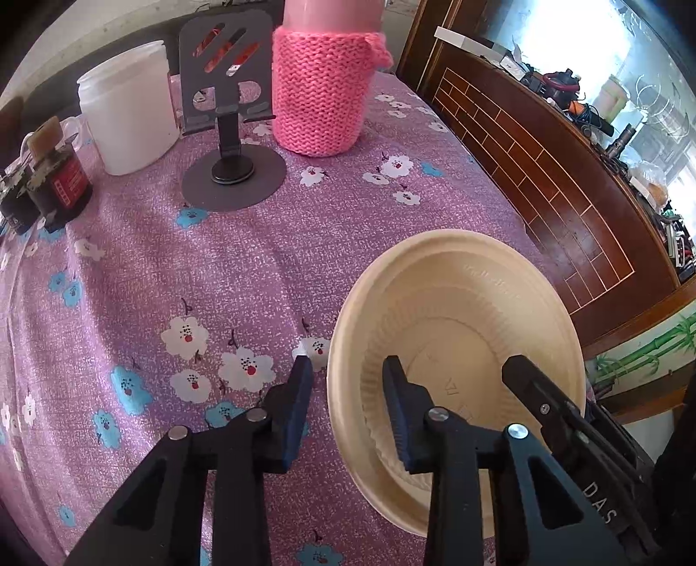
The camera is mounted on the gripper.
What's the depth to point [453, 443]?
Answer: 6.3 centimetres.
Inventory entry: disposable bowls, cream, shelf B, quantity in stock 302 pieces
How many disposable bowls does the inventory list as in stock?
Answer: 302 pieces
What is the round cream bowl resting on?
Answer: The flowered purple tablecloth
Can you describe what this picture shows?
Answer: Black gripper jaws reach over a table with a floral purple cloth, one gripper at the rim of a cream bowl, with a dark stand, a white container, dark bottles and a pink knitted sleeve behind.
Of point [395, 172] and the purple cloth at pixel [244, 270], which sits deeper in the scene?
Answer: Point [395, 172].
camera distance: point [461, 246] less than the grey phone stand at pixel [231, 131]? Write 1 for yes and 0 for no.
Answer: 1
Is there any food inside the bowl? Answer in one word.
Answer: No
